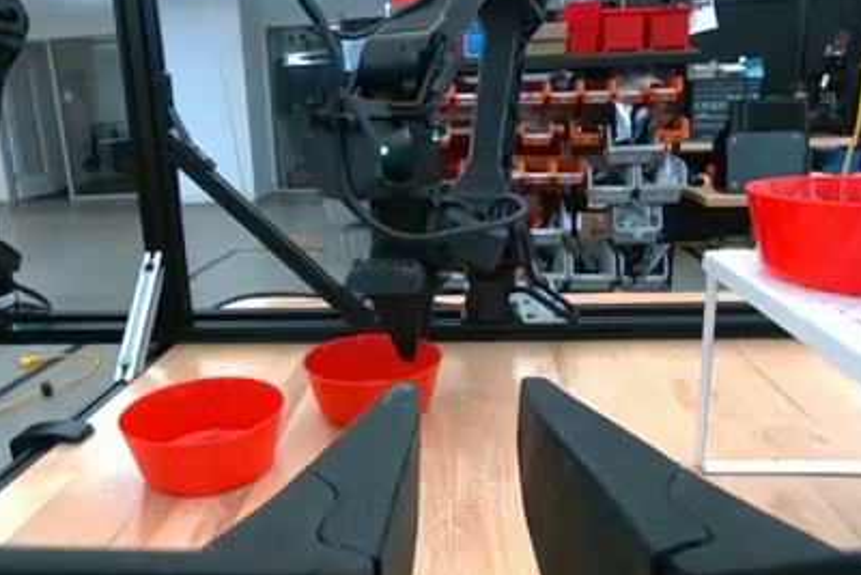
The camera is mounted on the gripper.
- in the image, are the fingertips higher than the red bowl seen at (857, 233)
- No.
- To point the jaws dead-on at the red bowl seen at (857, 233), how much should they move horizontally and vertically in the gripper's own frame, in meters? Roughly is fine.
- To line the gripper up with the red bowl seen at (857, 233) in its own frame, it should move 0.21 m right and 0.04 m down.
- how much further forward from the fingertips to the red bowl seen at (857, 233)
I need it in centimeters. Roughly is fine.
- 22 cm forward.
